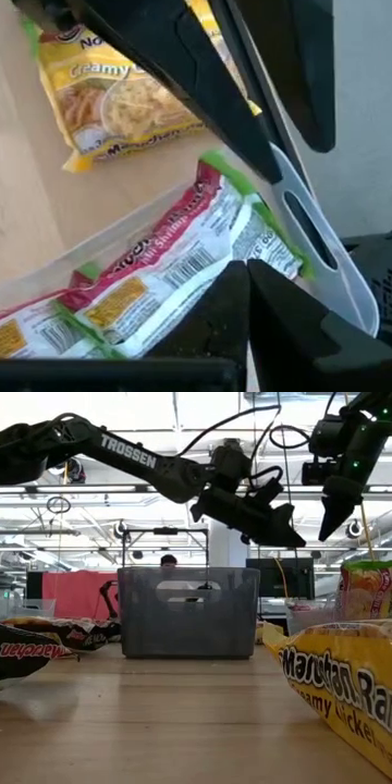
Checking: how far is point [255, 195] from point [81, 322]? [cm]
around 12.3 cm
What is the depth value of point [231, 354]? [cm]
around 5.8 cm
Compute the depth of point [115, 161] in camera coordinates. [cm]
around 29.5 cm
